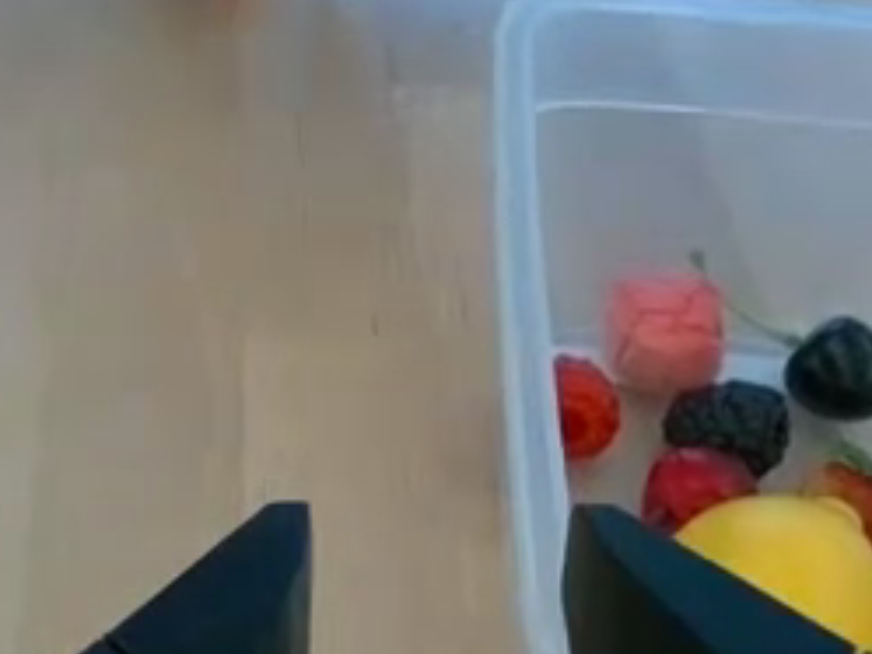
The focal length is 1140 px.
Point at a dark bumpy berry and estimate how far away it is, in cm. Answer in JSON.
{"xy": [726, 417], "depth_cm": 27.2}
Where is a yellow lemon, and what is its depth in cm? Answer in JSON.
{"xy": [782, 540], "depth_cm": 22.9}
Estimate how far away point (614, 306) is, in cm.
30.0
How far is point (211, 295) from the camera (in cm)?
31.0
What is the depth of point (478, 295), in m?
0.315
